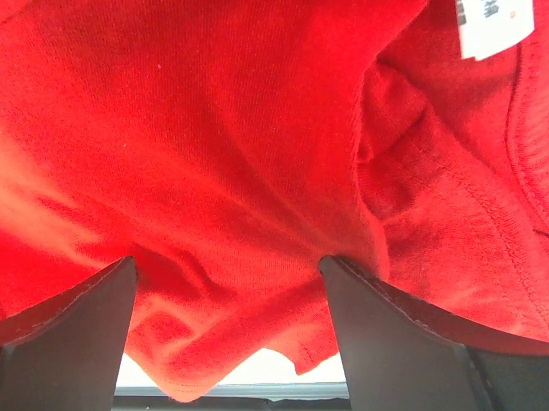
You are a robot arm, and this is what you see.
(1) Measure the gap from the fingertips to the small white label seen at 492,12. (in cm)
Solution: 10.9cm
